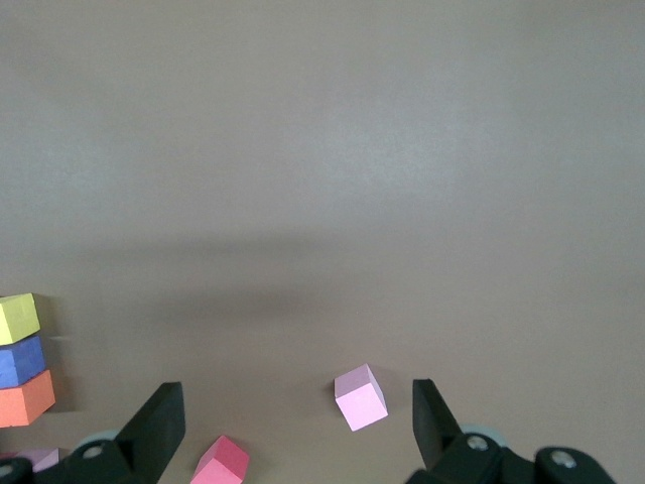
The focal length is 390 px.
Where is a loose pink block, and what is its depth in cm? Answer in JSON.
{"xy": [360, 397], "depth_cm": 57.7}
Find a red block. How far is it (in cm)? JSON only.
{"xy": [222, 463], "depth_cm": 59.7}
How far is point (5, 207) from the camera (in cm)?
60.1
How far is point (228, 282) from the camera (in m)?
0.616
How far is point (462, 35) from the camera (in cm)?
56.3
